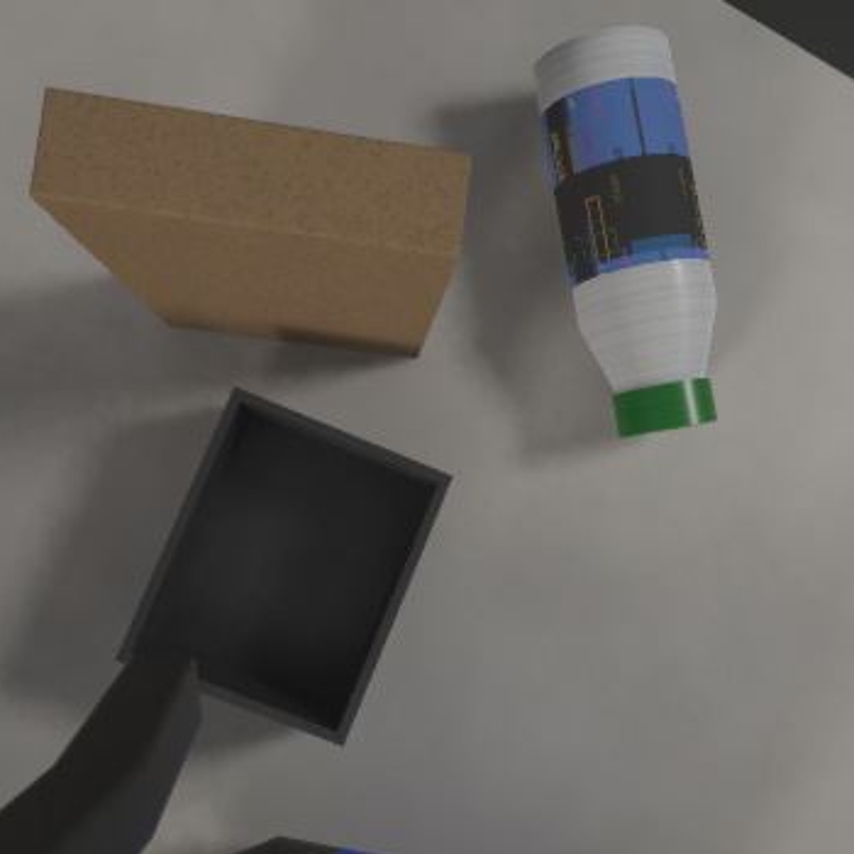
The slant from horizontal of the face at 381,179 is 0°.
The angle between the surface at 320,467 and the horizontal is 0°.
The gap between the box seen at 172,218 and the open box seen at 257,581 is 0.020 metres.
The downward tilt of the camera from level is 84°.
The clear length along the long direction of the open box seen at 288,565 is 0.072 metres.
